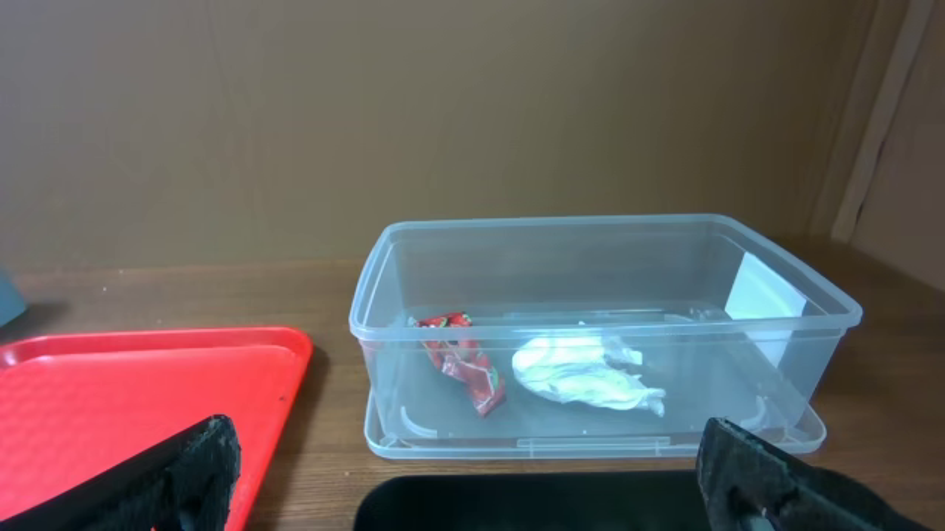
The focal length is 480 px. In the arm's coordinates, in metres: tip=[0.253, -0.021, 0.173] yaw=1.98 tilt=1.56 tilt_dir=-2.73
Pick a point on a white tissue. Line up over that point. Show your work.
White tissue: at (582, 368)
Spot straight below the gripper: below the picture
Offset right in the picture ~ 0.067 m
Offset up in the picture ~ 0.176 m
Picture right, in the arm's axes = (cos(yaw), sin(yaw)) = (cos(1.98), sin(1.98)) = (-0.398, 0.917)
Picture up, in the arm's axes = (-sin(yaw), cos(yaw)) = (-0.917, -0.398)
Move = offset right * picture right + offset up * picture up = 0.067 * (-0.398, 0.917) + 0.176 * (-0.917, -0.398) = (-0.188, -0.009) m
New position = tip + move = (0.253, -0.021) + (-0.188, -0.009) = (0.065, -0.030) m
Distance to move = sqrt((-0.188)**2 + (-0.009)**2) = 0.188 m
Lined up already (within 0.02 m)? 0.188 >= 0.02, so no
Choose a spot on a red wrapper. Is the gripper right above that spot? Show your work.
Red wrapper: at (461, 359)
Spot straight below the gripper: below the picture
Offset right in the picture ~ -0.008 m
Offset up in the picture ~ 0.172 m
Picture right, in the arm's axes = (cos(yaw), sin(yaw)) = (cos(1.98), sin(1.98)) = (-0.398, 0.917)
Picture up, in the arm's axes = (-sin(yaw), cos(yaw)) = (-0.917, -0.398)
Move = offset right * picture right + offset up * picture up = -0.008 * (-0.398, 0.917) + 0.172 * (-0.917, -0.398) = (-0.155, -0.076) m
New position = tip + move = (0.253, -0.021) + (-0.155, -0.076) = (0.098, -0.097) m
Distance to move = sqrt((-0.155)**2 + (-0.076)**2) = 0.173 m
Lined up (within 0.02 m)? 0.173 >= 0.02, so no
